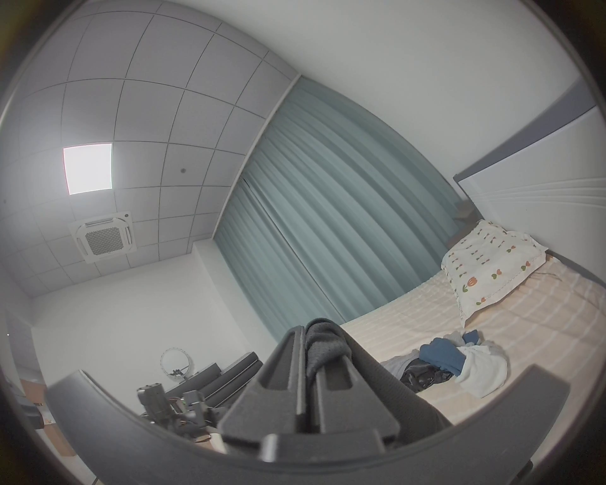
Question: In this picture, how far from the camera is the spot at pixel (429,321), in metres? A rough figure will do. Use a full sentence.
Answer: The range from the camera to the spot at pixel (429,321) is 0.6m.

Question: In this picture, how far from the camera is the spot at pixel (301,249), in metres? A rough figure will do. Use a full sentence.
Answer: The range from the camera to the spot at pixel (301,249) is 2.0m.

Question: In this picture, how far from the camera is the spot at pixel (202,370), in metres? A rough figure will do. Use a full sentence.
Answer: The range from the camera to the spot at pixel (202,370) is 1.9m.

Question: In this picture, how far from the camera is the spot at pixel (380,118), in metres? A rough figure will do. Use a full sentence.
Answer: The range from the camera to the spot at pixel (380,118) is 1.2m.

Question: In this picture, how far from the camera is the spot at pixel (295,170), in metres? A rough figure will do. Use a full sentence.
Answer: The range from the camera to the spot at pixel (295,170) is 1.8m.

